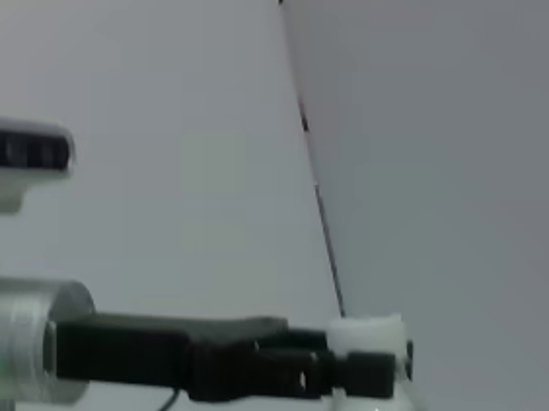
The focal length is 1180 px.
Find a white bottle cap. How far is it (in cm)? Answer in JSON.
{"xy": [349, 334], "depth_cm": 45.8}
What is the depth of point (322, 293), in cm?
100.1
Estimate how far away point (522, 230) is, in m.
0.768
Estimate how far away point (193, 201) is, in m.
0.953
